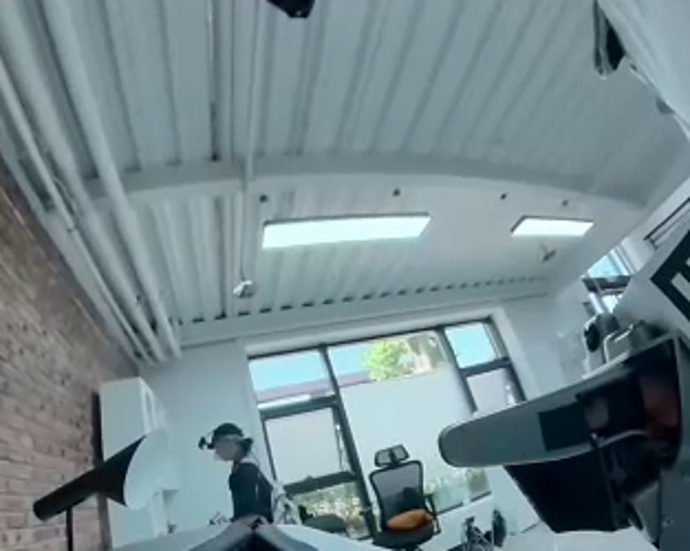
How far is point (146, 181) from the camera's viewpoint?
5.457 ft

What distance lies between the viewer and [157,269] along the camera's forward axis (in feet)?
7.92

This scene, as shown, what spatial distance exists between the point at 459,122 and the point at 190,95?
1719 millimetres

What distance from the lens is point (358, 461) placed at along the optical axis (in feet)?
10.53

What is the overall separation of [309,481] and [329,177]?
2786 millimetres

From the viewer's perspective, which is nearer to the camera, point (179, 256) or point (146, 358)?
point (179, 256)

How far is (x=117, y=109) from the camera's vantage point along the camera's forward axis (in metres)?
1.42

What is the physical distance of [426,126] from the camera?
7.574 feet

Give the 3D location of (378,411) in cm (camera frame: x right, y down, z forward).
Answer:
(42.5, 150.1, 364.2)

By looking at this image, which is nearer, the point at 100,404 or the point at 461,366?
the point at 100,404

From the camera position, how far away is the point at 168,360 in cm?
289.7

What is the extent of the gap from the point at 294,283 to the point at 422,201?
4.511 feet

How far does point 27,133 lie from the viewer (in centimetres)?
91.7

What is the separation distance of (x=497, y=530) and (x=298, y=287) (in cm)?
295.1

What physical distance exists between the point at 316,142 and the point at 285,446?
277.3cm

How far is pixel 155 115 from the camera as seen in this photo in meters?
1.54

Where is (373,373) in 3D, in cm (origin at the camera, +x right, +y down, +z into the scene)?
(36.7, 113.4, 390.1)

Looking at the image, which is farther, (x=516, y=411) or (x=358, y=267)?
(x=358, y=267)

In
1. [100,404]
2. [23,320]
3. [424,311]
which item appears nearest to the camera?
[23,320]

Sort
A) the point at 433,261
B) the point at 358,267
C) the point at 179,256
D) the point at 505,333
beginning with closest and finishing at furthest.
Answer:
the point at 179,256 < the point at 358,267 < the point at 433,261 < the point at 505,333

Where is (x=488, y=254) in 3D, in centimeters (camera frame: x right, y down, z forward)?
(169.8, -28.6, 412.1)

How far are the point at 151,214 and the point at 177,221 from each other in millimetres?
199

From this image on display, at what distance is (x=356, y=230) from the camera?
7.574ft
